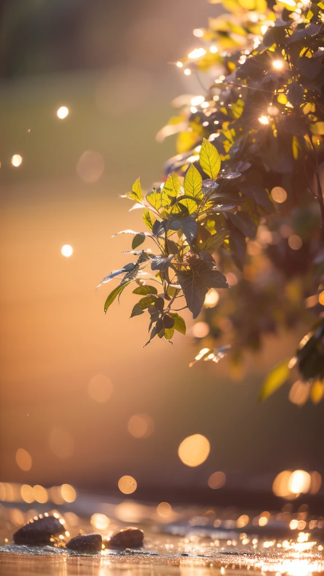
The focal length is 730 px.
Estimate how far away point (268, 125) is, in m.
0.71
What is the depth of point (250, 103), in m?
0.71
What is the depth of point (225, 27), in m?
0.83
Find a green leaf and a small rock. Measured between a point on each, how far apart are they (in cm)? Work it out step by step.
Green leaf: pixel (275, 379), depth ≈ 80.6 cm
Small rock: pixel (39, 531), depth ≈ 83.9 cm
Offset across the image ≈ 32.1 cm
Depth offset = 83.9 - 80.6 = 3.3 cm
Total distance = √(offset across the image² + depth offset²) = √(32.1² + 3.3²) = 32.3 cm
